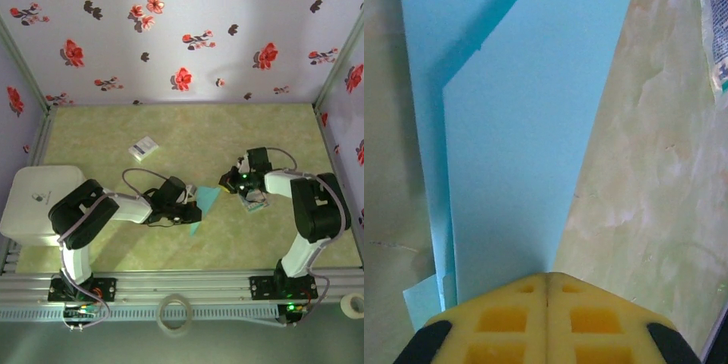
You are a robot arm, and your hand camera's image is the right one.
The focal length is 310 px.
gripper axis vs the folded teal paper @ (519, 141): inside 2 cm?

No.

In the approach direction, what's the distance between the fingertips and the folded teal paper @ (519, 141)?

0.6 cm.

